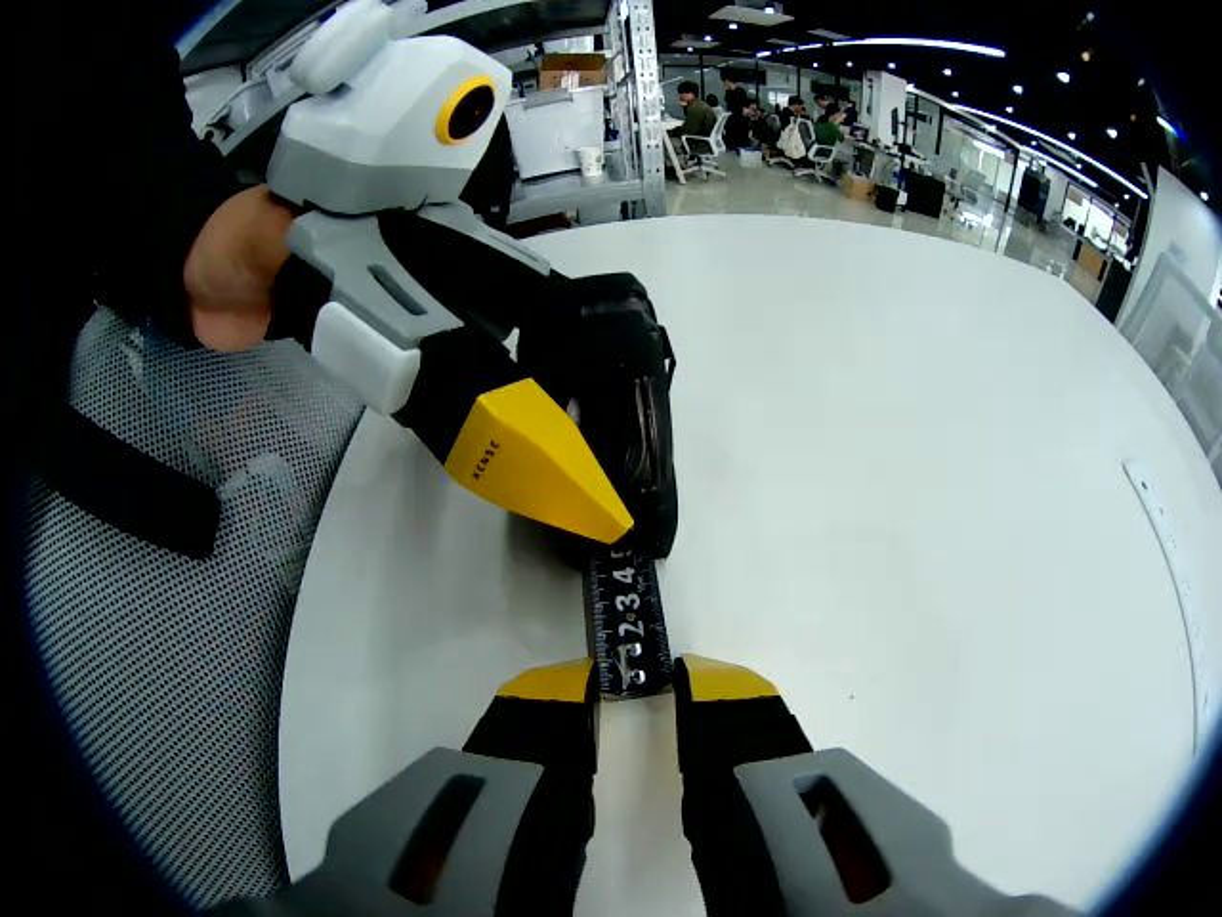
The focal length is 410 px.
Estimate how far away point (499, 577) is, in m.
0.151
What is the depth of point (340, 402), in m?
0.227
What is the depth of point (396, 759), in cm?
10.3
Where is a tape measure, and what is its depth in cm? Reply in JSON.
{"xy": [625, 625], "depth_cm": 11.9}
